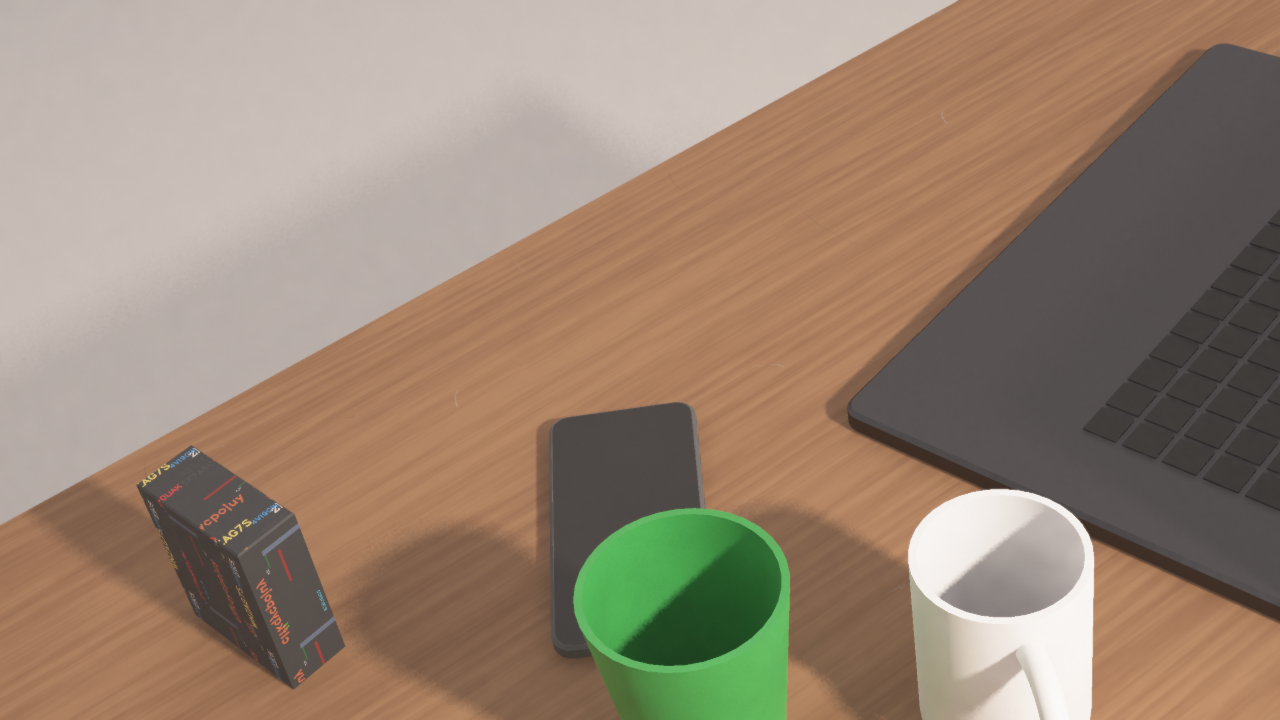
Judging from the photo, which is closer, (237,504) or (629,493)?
(237,504)

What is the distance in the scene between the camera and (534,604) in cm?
79.8

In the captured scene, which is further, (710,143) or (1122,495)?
(710,143)

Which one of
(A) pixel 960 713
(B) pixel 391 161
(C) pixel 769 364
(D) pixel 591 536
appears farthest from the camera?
(B) pixel 391 161

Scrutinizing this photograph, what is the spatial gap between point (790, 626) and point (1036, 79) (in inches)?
16.38

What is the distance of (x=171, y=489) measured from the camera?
763mm

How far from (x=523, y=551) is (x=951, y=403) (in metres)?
0.204

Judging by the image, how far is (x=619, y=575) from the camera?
685 millimetres

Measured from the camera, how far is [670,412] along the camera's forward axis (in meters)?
0.866

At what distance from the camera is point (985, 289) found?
0.893 meters

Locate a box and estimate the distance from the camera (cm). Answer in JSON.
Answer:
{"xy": [243, 565], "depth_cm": 73.2}

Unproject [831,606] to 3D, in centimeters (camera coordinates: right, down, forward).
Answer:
(8.0, 10.3, 77.3)

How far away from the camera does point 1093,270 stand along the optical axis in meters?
0.892

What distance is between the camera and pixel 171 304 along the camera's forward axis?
2.085 metres

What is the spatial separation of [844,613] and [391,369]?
285 millimetres

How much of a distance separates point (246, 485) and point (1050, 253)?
0.404 m

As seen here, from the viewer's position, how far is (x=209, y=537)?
739 mm

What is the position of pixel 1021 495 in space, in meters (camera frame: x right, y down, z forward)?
(0.142, 0.050, 0.688)
